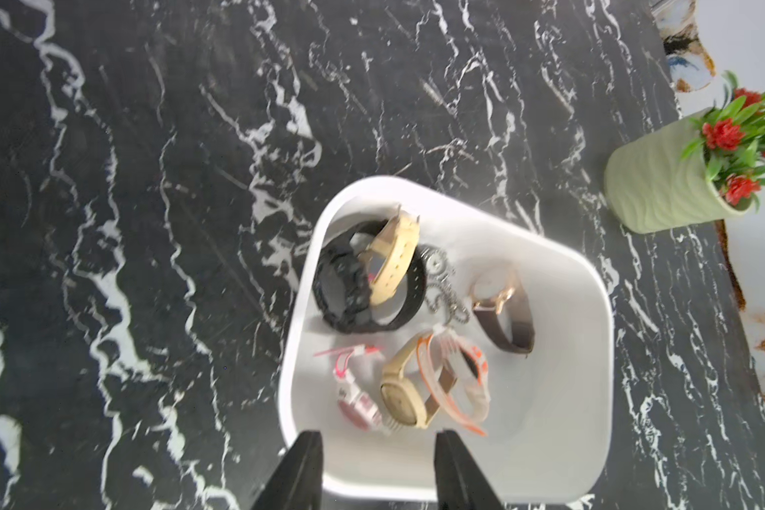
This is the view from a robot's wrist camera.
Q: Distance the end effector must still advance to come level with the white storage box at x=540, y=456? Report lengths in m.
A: roughly 0.104 m
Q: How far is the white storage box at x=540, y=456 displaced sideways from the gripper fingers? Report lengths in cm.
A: 12.2 cm to the right
